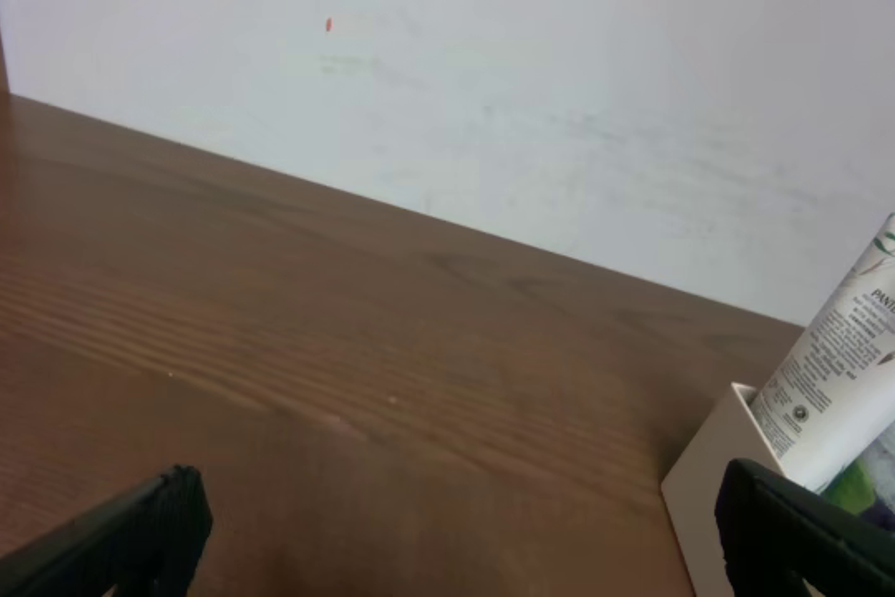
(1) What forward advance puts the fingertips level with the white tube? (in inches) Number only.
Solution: 5.4
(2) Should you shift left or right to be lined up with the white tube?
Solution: right
